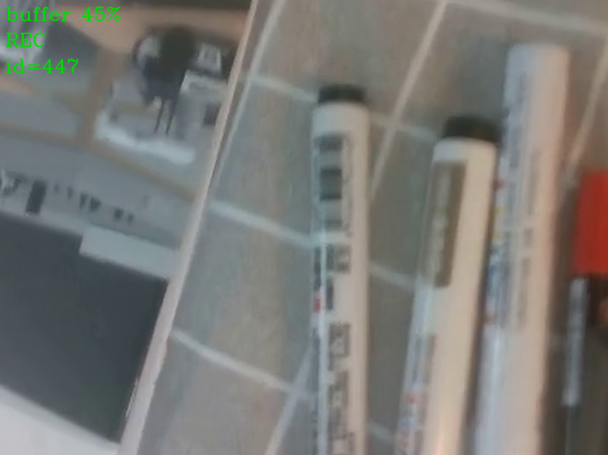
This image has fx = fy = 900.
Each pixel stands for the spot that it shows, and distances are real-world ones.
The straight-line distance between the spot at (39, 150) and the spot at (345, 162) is 0.107 m.
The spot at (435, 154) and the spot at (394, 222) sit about 0.022 m from each other.
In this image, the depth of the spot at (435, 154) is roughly 0.226 m.
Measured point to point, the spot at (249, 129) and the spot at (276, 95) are 0.012 m apart.
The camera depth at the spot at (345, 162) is 0.236 m.
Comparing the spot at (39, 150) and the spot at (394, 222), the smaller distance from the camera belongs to the spot at (394, 222).
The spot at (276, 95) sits 0.257 m from the camera.
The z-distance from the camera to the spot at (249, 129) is 0.258 m.
